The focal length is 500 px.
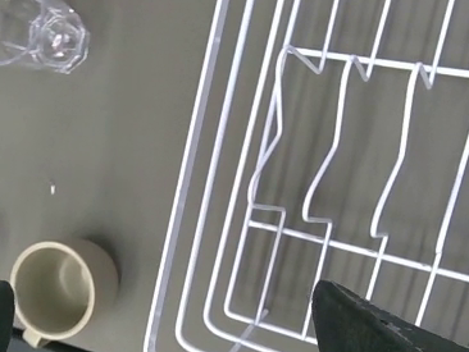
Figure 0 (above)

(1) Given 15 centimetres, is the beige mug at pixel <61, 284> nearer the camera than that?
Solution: No.
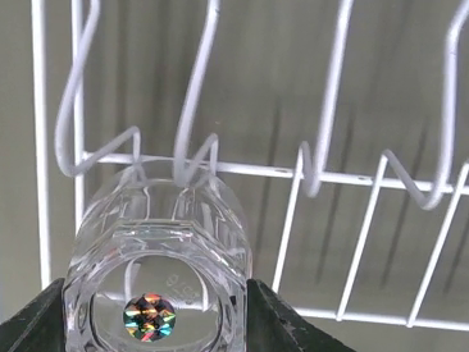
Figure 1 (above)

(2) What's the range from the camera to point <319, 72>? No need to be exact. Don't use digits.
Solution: Twenty centimetres.
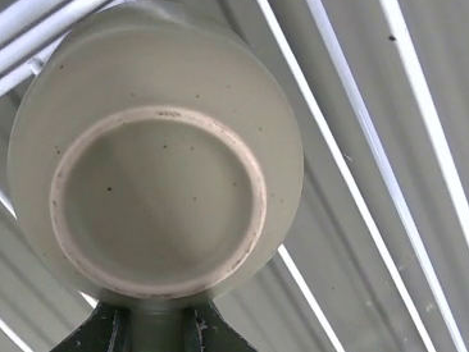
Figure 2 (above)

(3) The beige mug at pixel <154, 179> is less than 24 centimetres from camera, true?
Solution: Yes.
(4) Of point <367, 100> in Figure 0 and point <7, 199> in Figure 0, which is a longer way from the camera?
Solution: Point <7, 199> in Figure 0.
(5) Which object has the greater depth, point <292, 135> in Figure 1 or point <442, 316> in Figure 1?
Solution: Point <442, 316> in Figure 1.
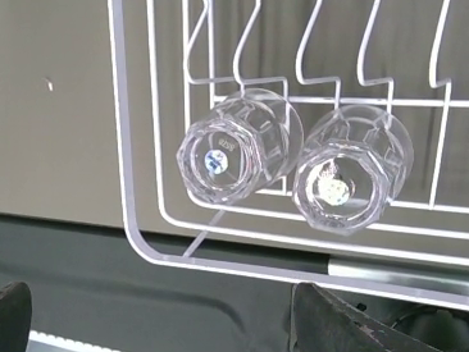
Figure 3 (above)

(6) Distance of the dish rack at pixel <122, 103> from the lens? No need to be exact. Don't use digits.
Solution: Twenty-seven centimetres.
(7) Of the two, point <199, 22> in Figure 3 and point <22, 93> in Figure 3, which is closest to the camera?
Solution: Point <199, 22> in Figure 3.
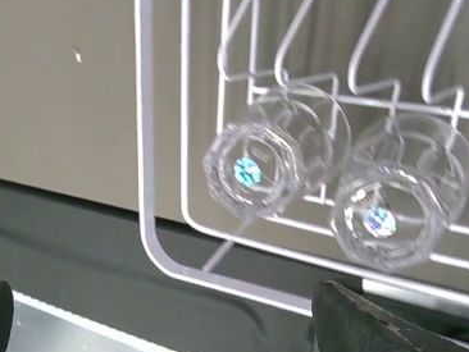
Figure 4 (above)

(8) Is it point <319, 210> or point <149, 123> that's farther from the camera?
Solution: Point <319, 210>.
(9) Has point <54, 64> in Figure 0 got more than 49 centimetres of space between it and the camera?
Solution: No.
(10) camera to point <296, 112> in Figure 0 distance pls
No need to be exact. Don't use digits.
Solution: Thirty-four centimetres.
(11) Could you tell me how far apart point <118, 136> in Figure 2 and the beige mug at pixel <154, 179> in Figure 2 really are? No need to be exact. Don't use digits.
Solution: One centimetre.
